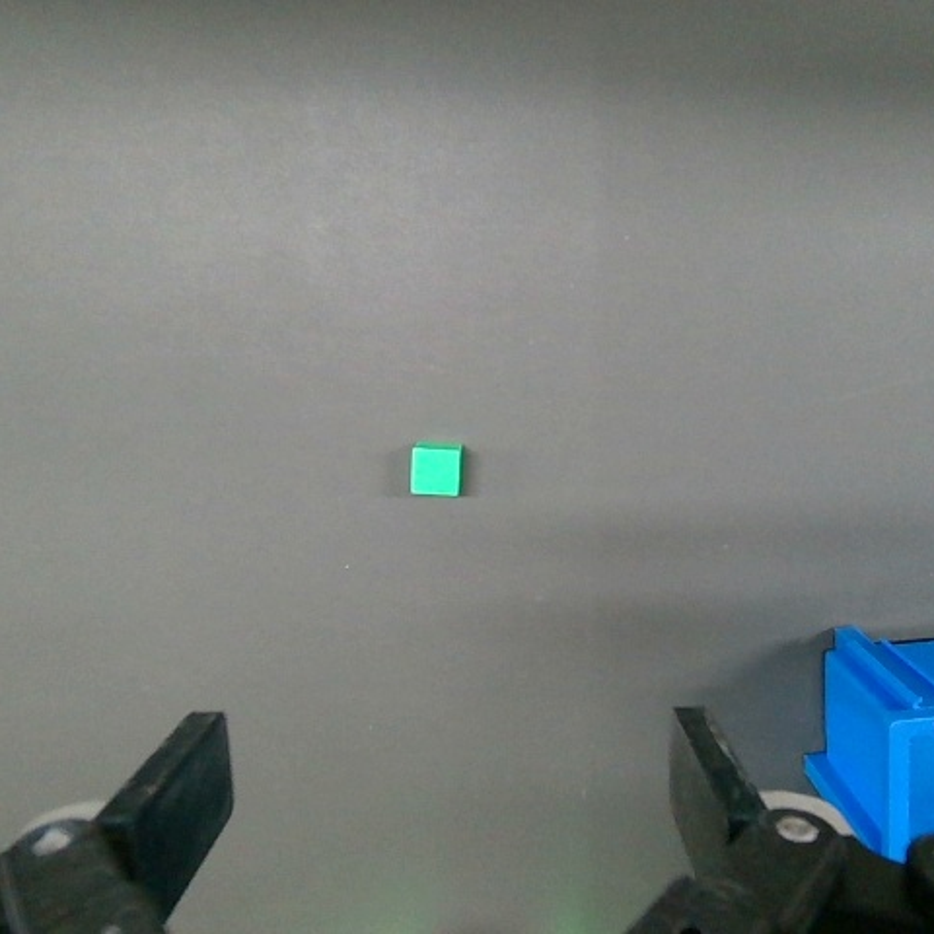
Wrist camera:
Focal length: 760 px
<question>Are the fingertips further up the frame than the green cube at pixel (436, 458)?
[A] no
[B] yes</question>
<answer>[A]</answer>
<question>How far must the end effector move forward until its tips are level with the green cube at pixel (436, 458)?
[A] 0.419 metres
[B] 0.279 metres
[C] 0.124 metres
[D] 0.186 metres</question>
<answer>[A]</answer>
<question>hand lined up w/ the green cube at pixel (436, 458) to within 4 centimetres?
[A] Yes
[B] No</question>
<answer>[B]</answer>
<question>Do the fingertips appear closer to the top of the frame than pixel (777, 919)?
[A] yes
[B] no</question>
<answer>[A]</answer>
